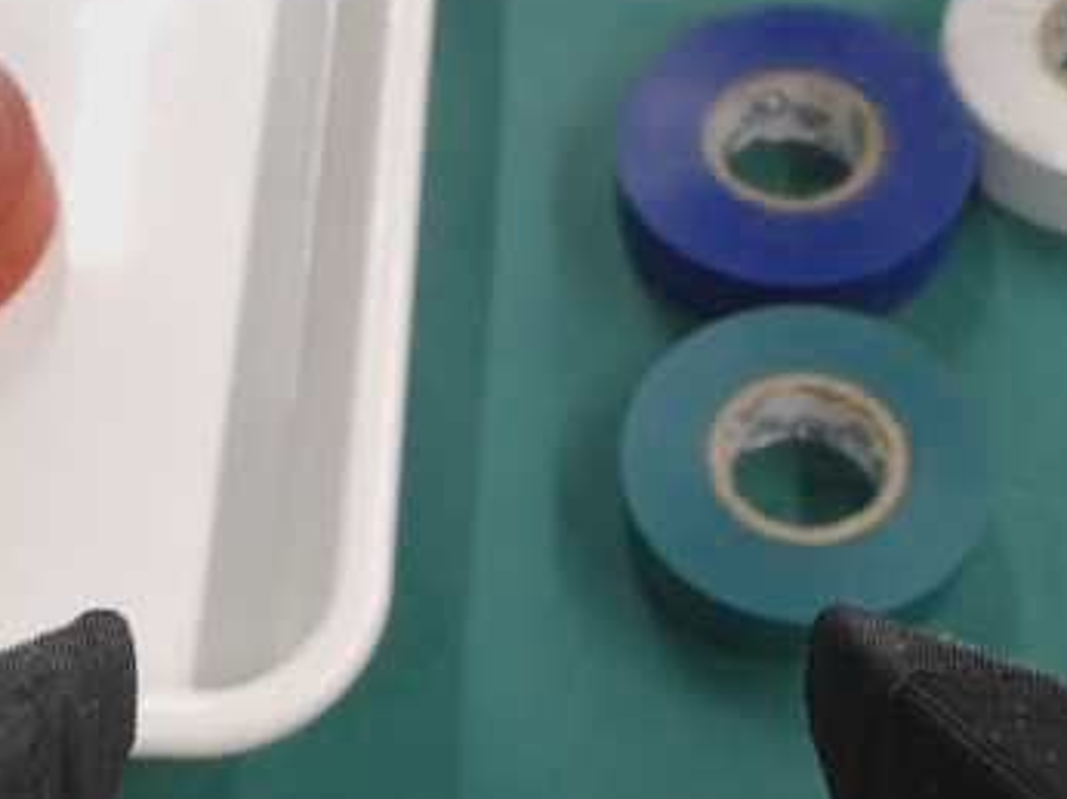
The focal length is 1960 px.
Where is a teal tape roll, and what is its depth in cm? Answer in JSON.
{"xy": [766, 387], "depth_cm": 38.7}
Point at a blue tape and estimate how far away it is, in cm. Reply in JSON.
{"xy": [720, 248], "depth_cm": 40.2}
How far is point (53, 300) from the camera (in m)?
0.42
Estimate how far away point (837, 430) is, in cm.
39.1
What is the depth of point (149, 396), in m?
0.41
